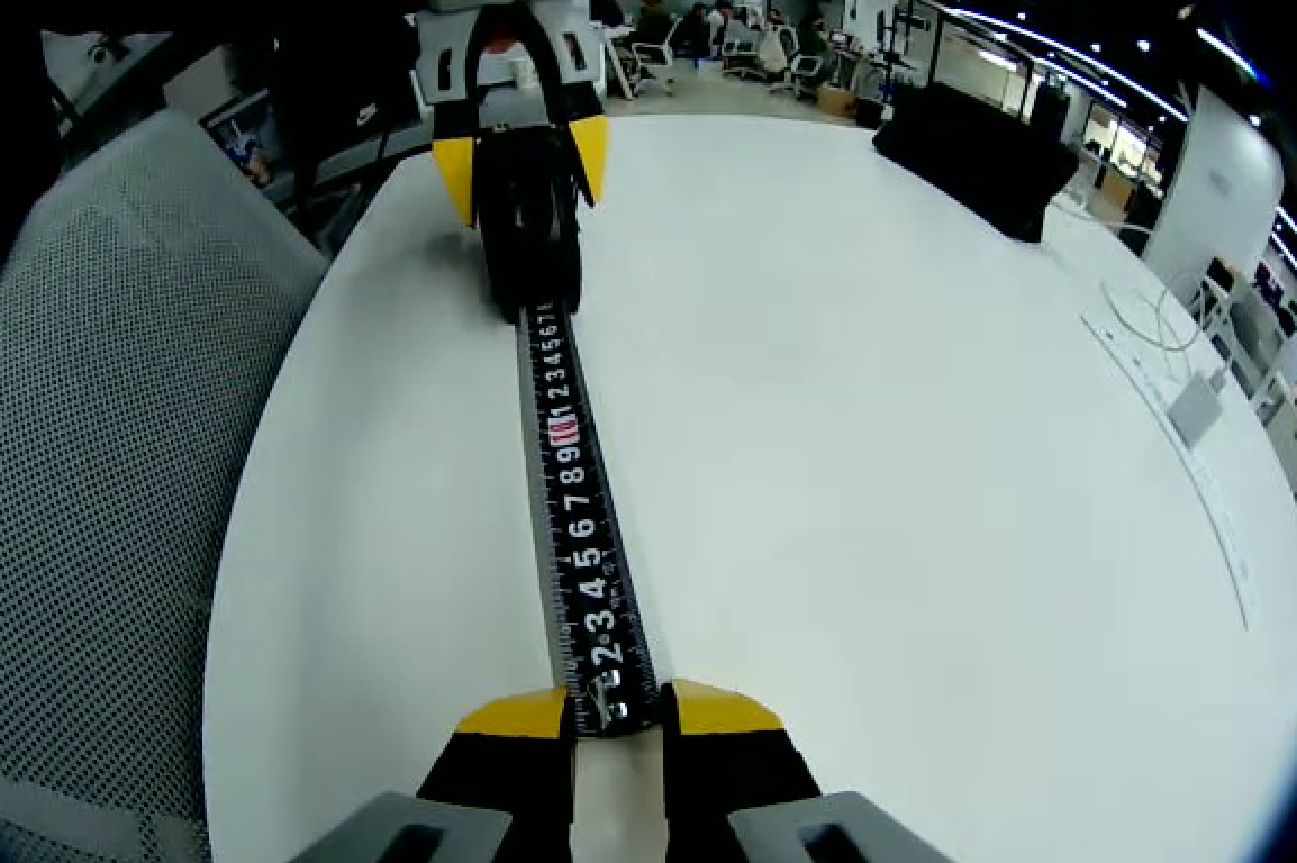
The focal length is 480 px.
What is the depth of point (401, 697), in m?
0.125
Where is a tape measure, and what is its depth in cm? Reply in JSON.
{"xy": [590, 592], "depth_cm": 13.5}
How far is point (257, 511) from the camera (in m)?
0.169
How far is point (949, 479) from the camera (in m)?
0.156
